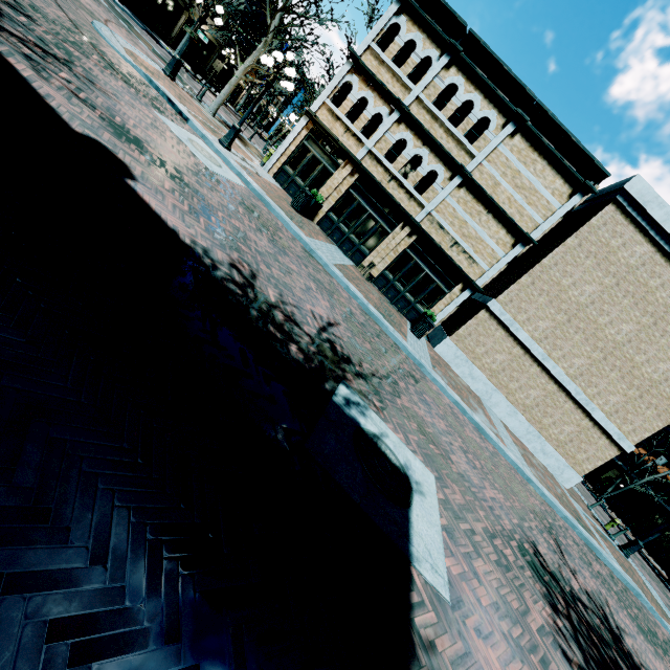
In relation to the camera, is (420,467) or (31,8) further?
(31,8)

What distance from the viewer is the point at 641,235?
45.0 ft

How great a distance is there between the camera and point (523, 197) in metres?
14.3

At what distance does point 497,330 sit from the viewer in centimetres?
1558

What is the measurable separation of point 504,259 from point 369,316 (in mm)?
8201

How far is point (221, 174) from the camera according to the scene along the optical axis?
9031mm

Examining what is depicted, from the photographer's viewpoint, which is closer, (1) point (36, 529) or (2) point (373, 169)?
(1) point (36, 529)

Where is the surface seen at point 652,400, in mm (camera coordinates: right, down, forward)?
(14034, 2890, 14797)

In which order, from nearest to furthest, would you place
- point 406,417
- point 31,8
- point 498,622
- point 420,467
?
point 498,622, point 420,467, point 406,417, point 31,8

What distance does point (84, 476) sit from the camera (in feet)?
5.58

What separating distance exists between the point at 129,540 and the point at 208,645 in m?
0.62

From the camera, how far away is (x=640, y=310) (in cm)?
1424

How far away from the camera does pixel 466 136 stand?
1446 centimetres

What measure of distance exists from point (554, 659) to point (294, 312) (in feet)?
18.4

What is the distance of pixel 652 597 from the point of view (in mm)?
12938

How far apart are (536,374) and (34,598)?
17.8m

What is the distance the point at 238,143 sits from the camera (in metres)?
15.8

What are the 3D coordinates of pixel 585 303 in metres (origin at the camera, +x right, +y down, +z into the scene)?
(10.94, -1.39, 14.62)

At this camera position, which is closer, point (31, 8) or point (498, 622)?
point (498, 622)

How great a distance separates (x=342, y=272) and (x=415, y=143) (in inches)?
297

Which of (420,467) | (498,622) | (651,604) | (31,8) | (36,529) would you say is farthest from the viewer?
(651,604)

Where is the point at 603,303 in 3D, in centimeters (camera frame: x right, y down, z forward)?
(1160, -138, 1448)

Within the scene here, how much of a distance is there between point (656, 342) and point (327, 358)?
16.6m
